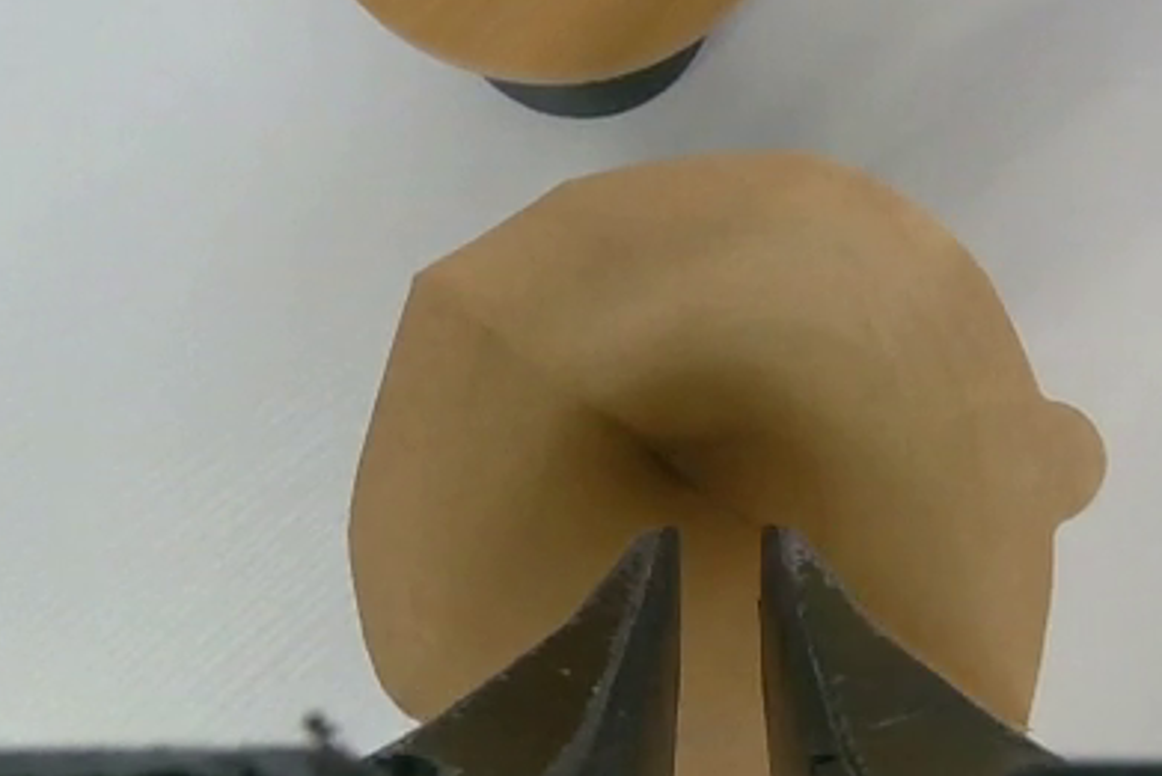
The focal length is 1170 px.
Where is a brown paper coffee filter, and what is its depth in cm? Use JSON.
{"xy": [735, 343], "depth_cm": 20.2}
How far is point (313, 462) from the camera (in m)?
0.397
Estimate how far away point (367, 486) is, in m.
0.175
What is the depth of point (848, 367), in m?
0.199
